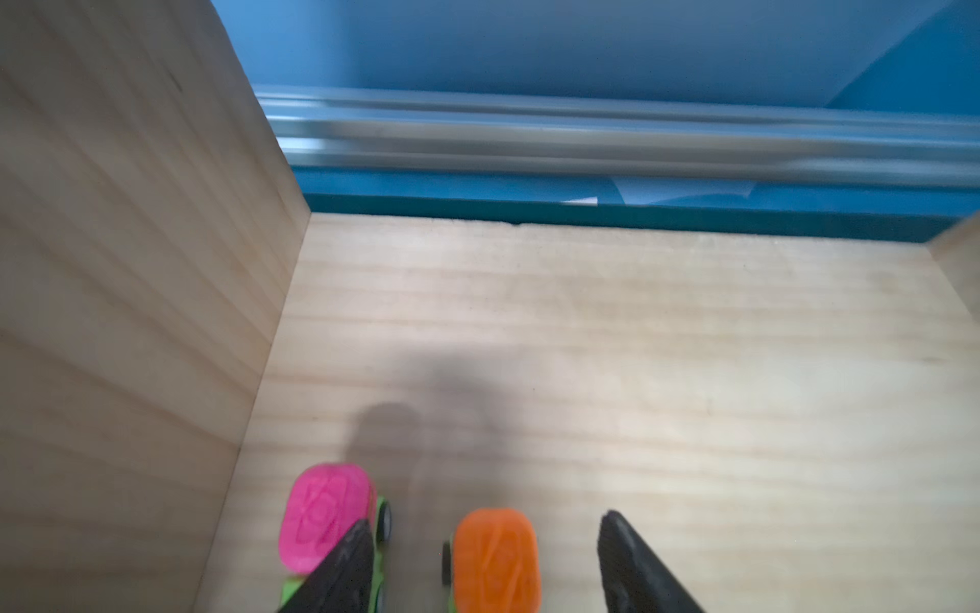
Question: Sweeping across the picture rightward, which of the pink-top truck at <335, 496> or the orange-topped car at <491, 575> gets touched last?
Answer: the orange-topped car

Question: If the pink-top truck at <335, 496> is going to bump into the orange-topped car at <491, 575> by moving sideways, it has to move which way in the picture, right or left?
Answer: right

